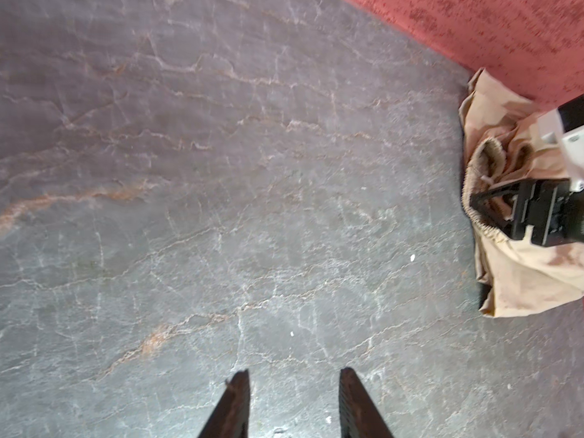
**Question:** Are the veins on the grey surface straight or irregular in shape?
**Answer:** The veins are irregular, wandering lines that branch across the surface.

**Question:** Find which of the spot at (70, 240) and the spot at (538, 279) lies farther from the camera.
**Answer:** spot at (538, 279)

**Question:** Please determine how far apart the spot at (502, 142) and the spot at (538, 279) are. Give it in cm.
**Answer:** 19.4

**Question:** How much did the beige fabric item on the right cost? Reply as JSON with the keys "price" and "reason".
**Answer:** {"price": null, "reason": "The photo doesn't show what the fabric item cost, so I can't tell."}

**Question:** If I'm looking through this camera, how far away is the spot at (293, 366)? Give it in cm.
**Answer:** 23.8

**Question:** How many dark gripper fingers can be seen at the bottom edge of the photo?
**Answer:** Two dark gripper fingers can be seen at the bottom edge.

